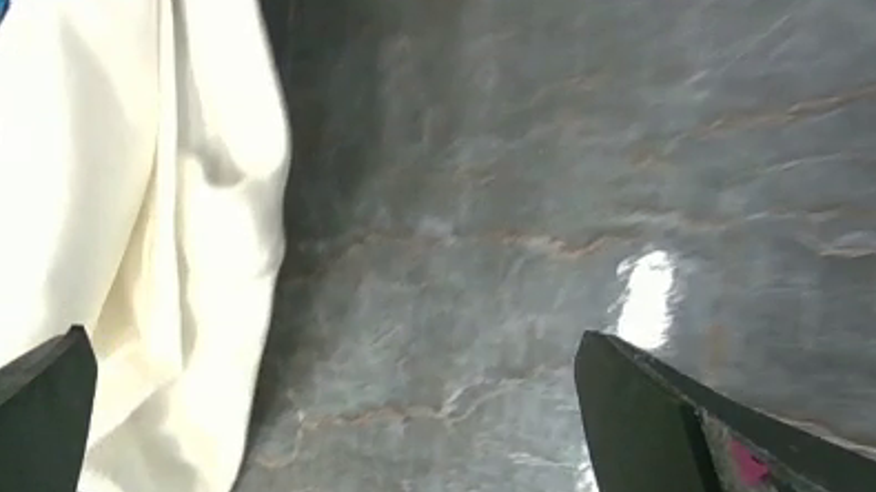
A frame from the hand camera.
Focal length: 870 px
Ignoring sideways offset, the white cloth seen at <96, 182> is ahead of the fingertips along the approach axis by 79 mm.
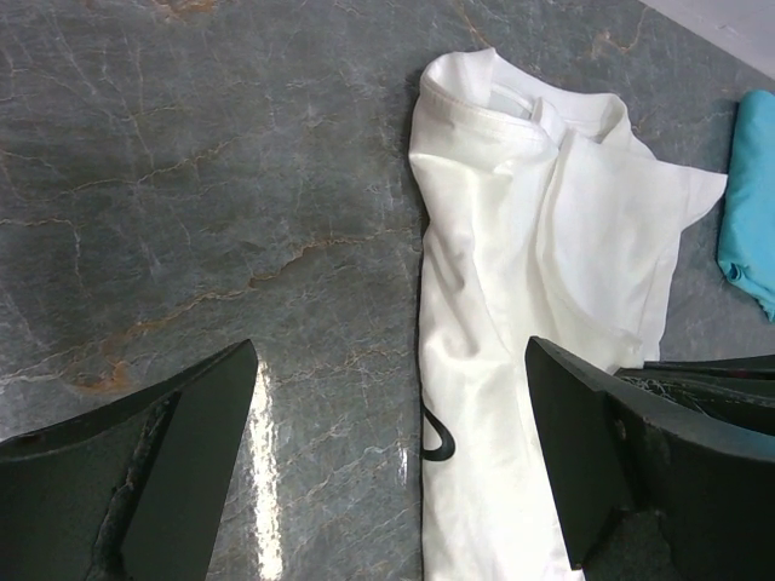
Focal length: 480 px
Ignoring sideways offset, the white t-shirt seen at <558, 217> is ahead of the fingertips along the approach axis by 163 mm.
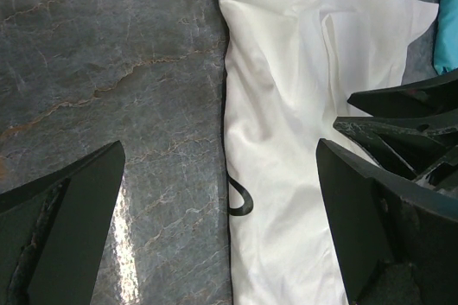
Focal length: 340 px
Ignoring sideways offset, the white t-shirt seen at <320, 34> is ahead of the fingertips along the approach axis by 175 mm.
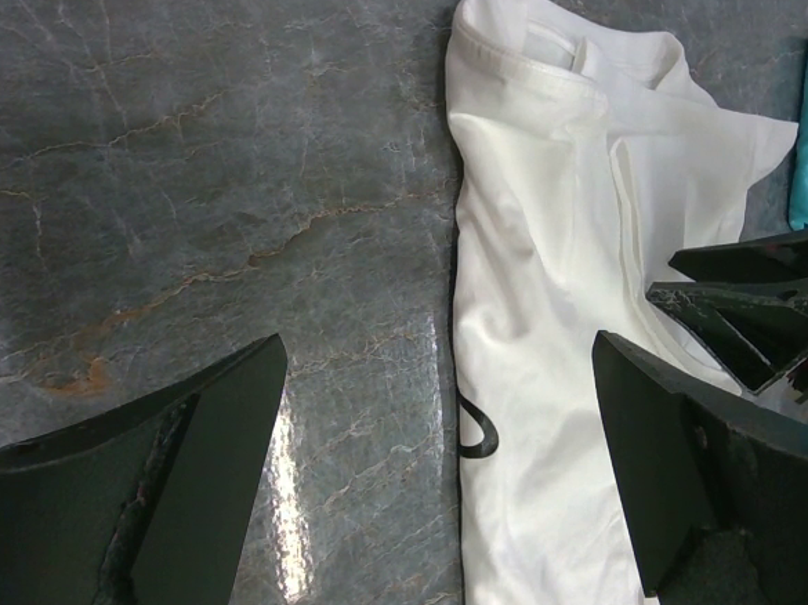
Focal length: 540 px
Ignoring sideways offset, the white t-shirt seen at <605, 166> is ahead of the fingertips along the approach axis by 174 mm.
